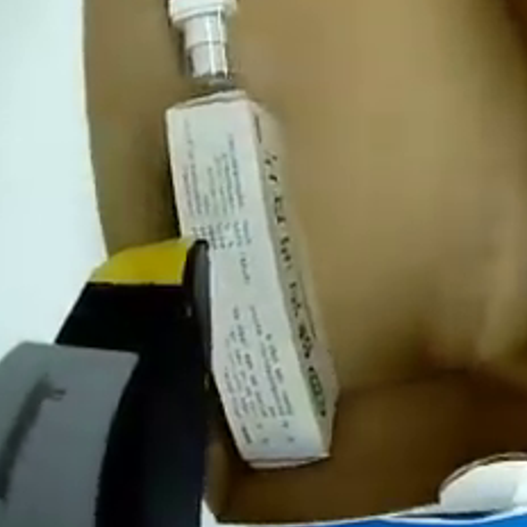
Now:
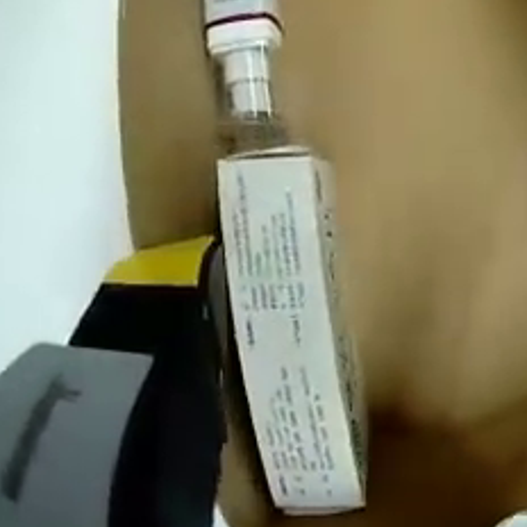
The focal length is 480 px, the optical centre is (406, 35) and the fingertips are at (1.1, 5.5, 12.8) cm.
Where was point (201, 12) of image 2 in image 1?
out of view
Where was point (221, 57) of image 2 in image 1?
[182, 24]
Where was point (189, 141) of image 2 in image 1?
[153, 110]
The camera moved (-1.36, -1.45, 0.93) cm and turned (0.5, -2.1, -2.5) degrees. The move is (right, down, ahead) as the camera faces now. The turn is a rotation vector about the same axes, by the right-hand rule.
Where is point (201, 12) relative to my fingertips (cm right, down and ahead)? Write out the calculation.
In image 1: out of view, so can't triangulate
Depth ≈ 17.9 cm
Right of the camera ≈ -8.2 cm
Down from the camera ≈ -0.9 cm
Offset = (right, down, depth) - fingertips = (-8.2, -0.9, 17.9) - (1.1, 5.5, 12.8) = (-9.3, -6.4, 5.1) cm
Between the fingers? no
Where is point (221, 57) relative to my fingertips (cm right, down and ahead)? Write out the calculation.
In image 1: (182, 24)
Lens distortion: too large to triangulate
Depth ≈ 17.4 cm
Right of the camera ≈ -7.1 cm
Down from the camera ≈ 0.9 cm
Offset = (right, down, depth) - fingertips = (-7.1, 0.9, 17.4) - (1.1, 5.5, 12.8) = (-8.2, -4.6, 4.6) cm
Between the fingers? no
